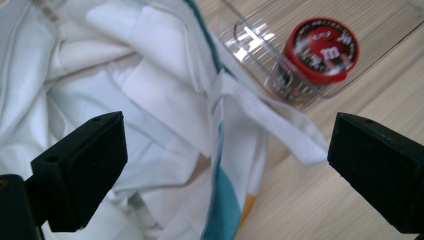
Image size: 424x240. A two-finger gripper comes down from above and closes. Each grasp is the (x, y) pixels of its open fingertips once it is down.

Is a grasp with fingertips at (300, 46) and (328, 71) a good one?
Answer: No

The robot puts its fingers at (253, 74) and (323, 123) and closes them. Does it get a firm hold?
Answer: No

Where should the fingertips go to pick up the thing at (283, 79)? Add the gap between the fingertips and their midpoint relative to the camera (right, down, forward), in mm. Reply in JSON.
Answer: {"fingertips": [[277, 39], [345, 88]], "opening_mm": 87, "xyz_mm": [103, -60, 227]}

